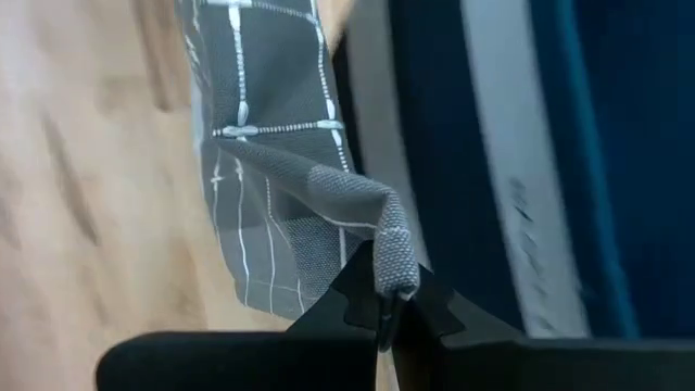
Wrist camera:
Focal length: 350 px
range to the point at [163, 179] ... 26 cm
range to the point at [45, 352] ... 22 cm
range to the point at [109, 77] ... 25 cm
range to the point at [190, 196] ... 26 cm
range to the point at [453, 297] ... 7 cm
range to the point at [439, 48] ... 15 cm
